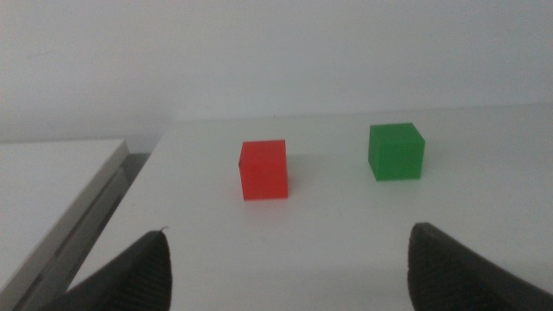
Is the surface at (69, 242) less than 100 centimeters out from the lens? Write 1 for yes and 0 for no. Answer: 1
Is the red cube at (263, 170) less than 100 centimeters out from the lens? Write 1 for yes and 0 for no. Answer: 1
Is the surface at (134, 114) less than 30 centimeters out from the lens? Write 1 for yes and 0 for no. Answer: 0
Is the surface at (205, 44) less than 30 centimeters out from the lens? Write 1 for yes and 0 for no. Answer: 0
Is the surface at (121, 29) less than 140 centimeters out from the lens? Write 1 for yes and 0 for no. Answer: 1
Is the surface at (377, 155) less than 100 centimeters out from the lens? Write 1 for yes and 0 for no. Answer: 1
